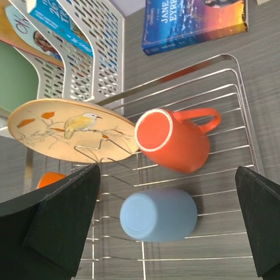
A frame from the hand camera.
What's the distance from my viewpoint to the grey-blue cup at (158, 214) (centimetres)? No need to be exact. around 26 cm
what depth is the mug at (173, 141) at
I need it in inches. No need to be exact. around 11 in
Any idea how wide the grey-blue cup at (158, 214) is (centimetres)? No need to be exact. around 6 cm
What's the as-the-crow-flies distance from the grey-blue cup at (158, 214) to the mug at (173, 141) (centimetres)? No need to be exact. around 9 cm
